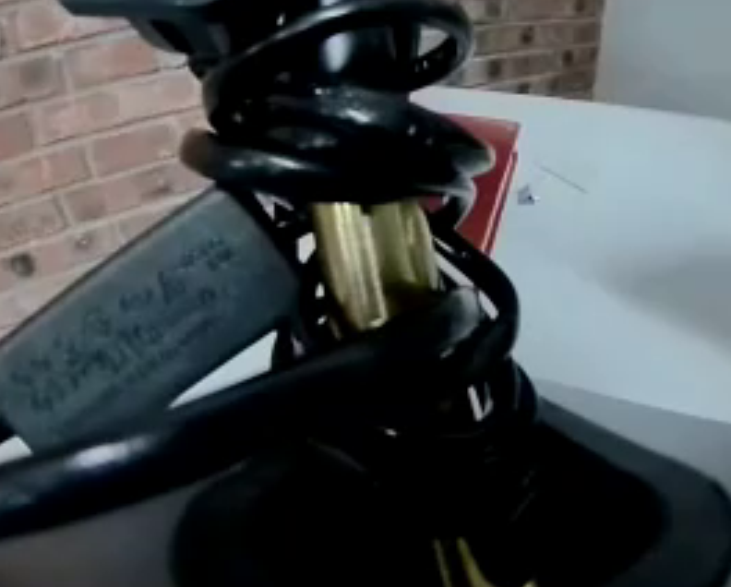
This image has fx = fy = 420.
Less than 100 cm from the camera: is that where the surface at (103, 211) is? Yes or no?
Yes.
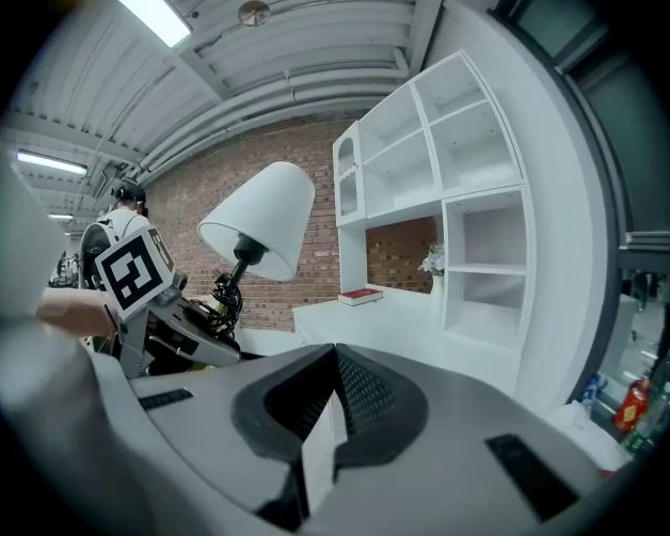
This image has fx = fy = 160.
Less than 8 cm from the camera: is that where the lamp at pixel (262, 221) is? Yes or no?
No.
